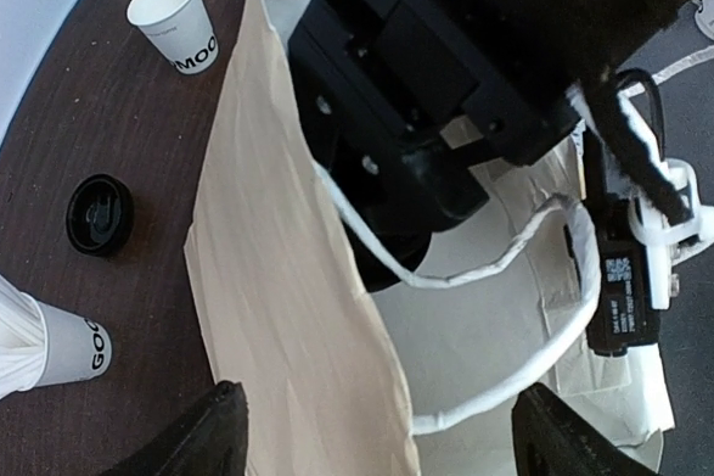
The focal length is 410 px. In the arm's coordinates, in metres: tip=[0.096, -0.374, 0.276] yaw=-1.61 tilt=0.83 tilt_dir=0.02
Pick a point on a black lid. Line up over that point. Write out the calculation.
Black lid: at (100, 214)
Going straight down, the gripper lands at: (400, 375)
Error right in the image ≈ -0.330 m
Error up in the image ≈ 0.143 m
Image right, in the arm's axes = (cos(yaw), sin(yaw)) = (cos(-1.61), sin(-1.61)) = (-0.039, -0.999)
Image up, in the arm's axes = (-sin(yaw), cos(yaw)) = (0.999, -0.039)
Move = error right × image right + error up × image up = -0.330 × (-0.039, -0.999) + 0.143 × (0.999, -0.039) = (0.156, 0.324) m
Goal = tip + move = (0.096, -0.374) + (0.156, 0.324) = (0.252, -0.050) m
Distance to move = √(0.156² + 0.324²) = 0.360 m
Lined up to begin with (within 0.02 m)? 0.360 ≥ 0.02, so no
